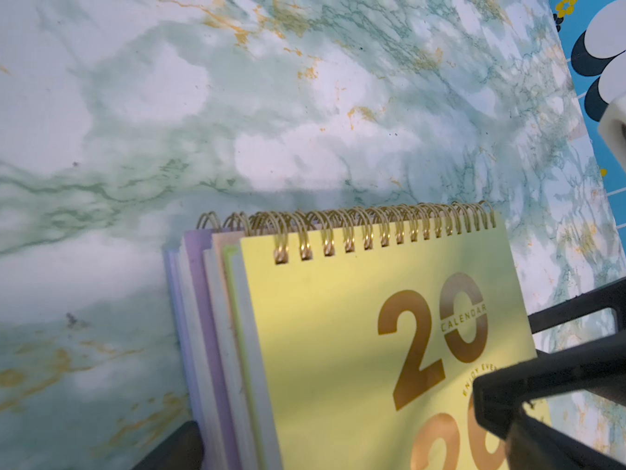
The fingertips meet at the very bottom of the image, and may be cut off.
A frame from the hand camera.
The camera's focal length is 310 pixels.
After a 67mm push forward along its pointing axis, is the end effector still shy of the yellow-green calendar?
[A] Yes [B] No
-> [B] No
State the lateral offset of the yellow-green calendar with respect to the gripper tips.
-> Right 10mm.
